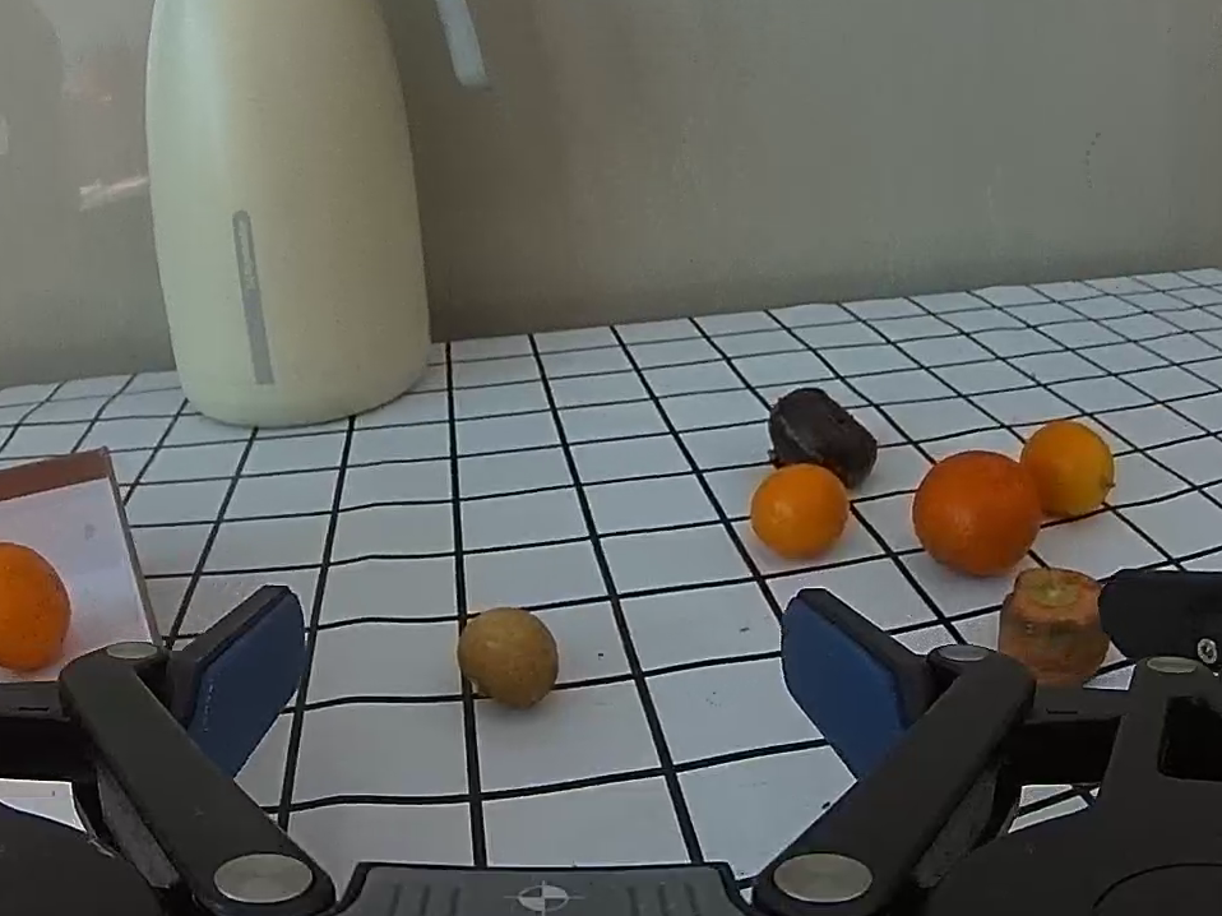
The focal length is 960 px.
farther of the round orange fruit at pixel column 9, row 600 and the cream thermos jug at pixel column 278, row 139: cream thermos jug
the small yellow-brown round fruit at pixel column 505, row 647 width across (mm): 26
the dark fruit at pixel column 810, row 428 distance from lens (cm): 34
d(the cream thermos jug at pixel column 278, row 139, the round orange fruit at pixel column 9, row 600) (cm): 23
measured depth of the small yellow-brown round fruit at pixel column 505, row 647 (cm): 24
